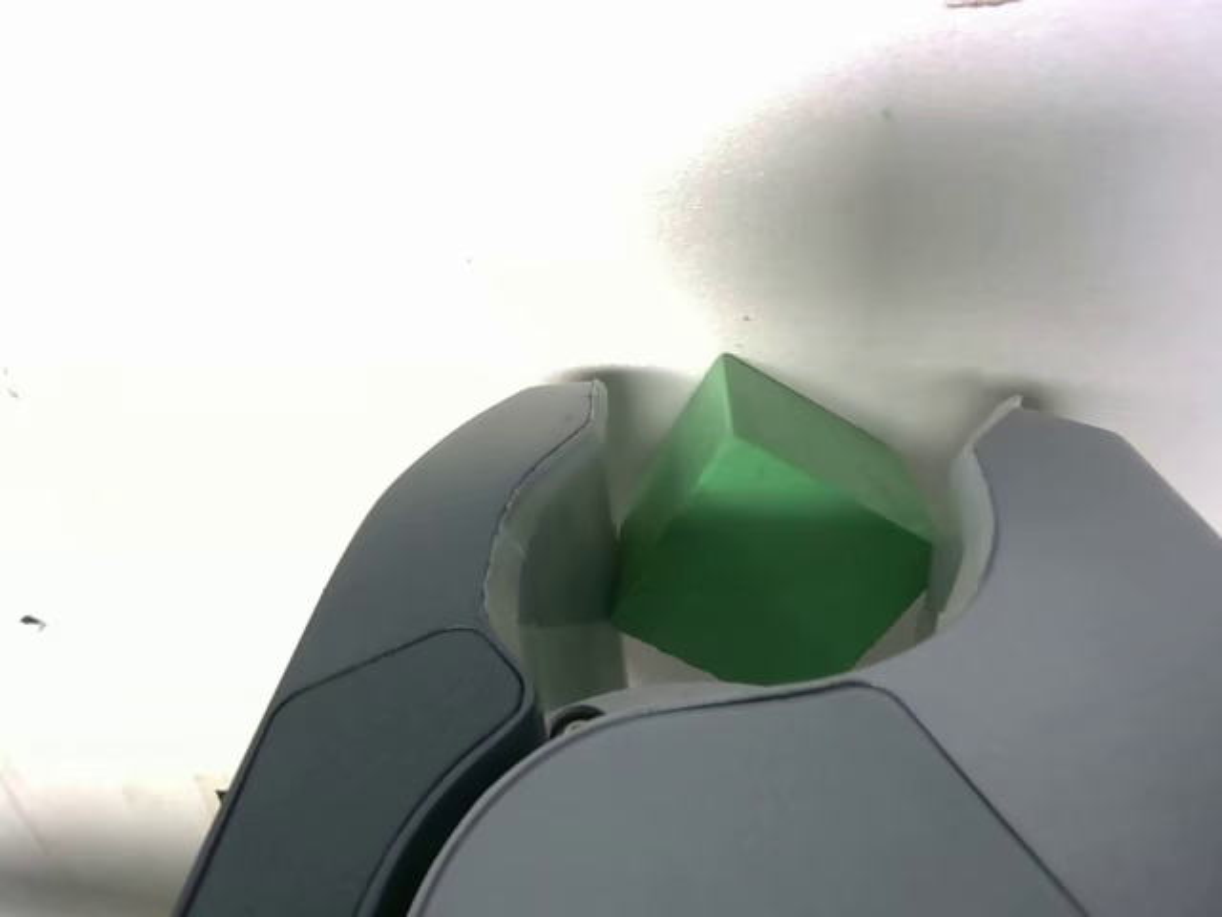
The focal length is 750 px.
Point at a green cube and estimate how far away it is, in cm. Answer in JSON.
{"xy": [772, 547], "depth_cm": 11.2}
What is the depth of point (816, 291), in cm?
13.4
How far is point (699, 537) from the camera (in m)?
0.113
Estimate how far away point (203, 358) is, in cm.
16.1
